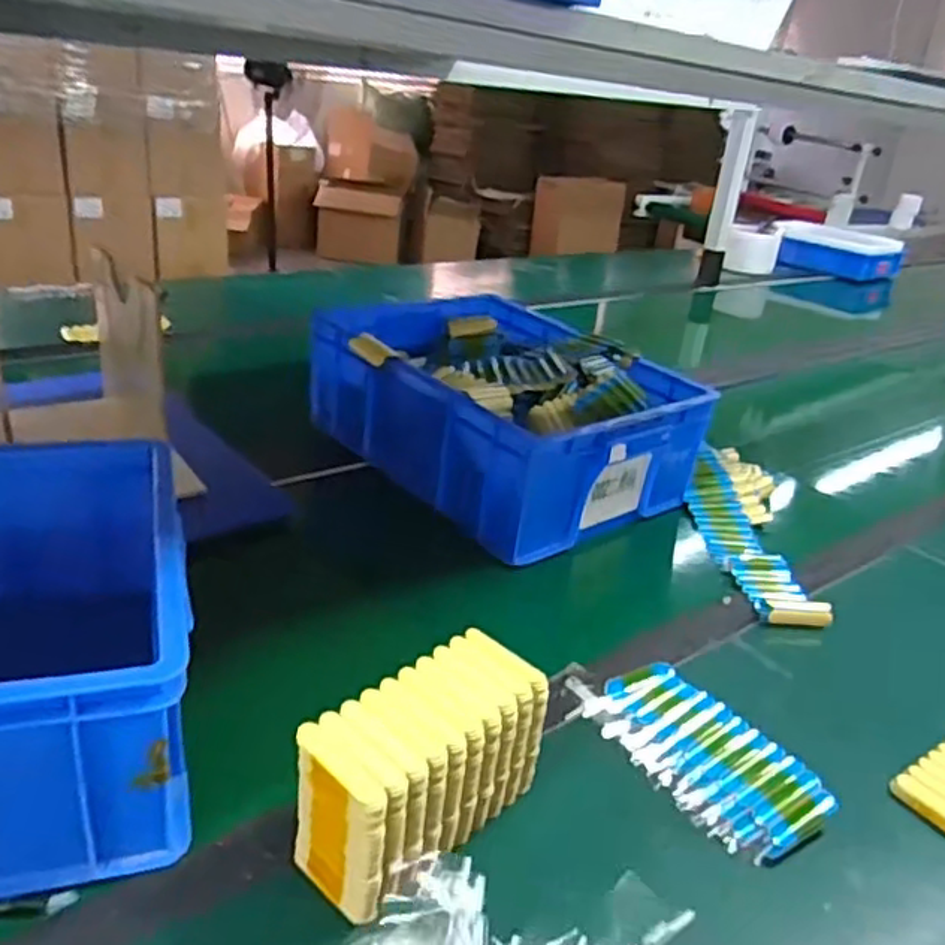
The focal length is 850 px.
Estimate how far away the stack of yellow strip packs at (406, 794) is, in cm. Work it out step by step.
Opposite edges: (298, 869), (539, 668)
True span ~ 19.1 cm
Span in the image = sqrt((539 - 298)**2 + (869 - 668)**2) = 314 px
Depth = focal length * true span / span in the image = 850 * 19.1 / 314 = 51.7 cm
